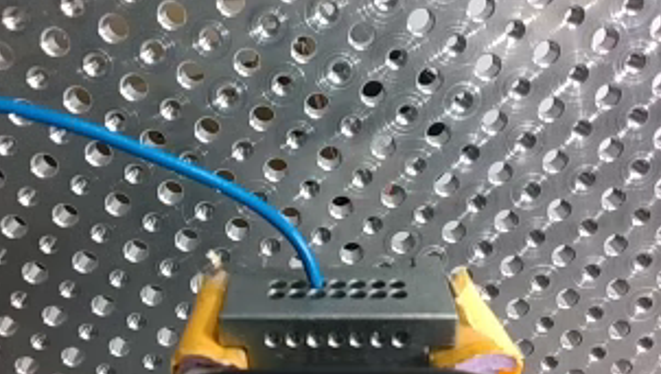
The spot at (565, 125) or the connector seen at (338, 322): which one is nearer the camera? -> connector seen at (338, 322)
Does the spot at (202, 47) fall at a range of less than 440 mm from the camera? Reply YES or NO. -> YES
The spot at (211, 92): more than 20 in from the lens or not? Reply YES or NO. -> NO
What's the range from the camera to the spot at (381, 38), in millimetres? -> 224
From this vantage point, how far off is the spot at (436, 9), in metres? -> 0.222
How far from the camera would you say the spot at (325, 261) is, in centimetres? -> 25.6
